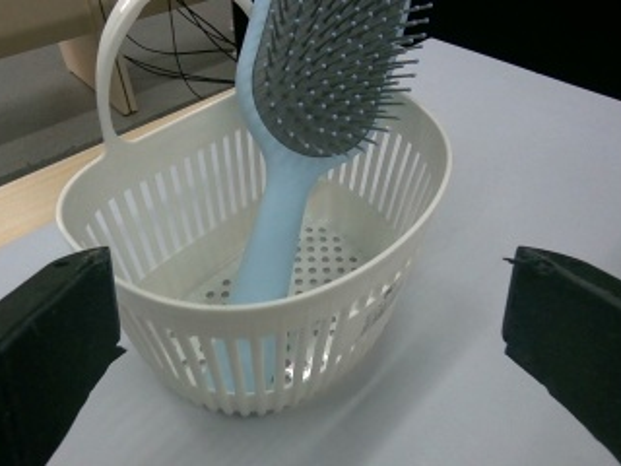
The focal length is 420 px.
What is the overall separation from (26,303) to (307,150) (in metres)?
0.136

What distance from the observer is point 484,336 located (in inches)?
9.51

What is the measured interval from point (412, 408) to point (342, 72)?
0.160 meters

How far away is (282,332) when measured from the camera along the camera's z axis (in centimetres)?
13.3

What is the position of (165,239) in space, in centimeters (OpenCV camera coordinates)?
(-7.6, 0.4, 21.5)

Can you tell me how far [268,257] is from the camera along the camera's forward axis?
183 millimetres

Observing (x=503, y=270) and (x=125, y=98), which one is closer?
(x=503, y=270)

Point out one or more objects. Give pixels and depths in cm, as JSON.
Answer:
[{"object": "basket", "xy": [177, 336], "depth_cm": 13.5}, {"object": "hairbrush", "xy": [323, 78], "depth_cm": 17.5}]

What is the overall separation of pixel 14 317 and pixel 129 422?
15.9 centimetres

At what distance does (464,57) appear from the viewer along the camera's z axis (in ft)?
1.579

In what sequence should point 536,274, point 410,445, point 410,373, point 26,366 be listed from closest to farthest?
point 26,366, point 536,274, point 410,445, point 410,373

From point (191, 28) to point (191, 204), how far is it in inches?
90.83

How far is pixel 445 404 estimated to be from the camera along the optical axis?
21.3 cm

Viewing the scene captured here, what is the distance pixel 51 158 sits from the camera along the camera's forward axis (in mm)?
1432

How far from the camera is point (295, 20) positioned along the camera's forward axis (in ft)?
0.542

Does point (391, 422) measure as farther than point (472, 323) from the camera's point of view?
No

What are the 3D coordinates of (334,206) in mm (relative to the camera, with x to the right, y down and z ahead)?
(15, -17, 271)

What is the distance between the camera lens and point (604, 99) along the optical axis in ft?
1.390
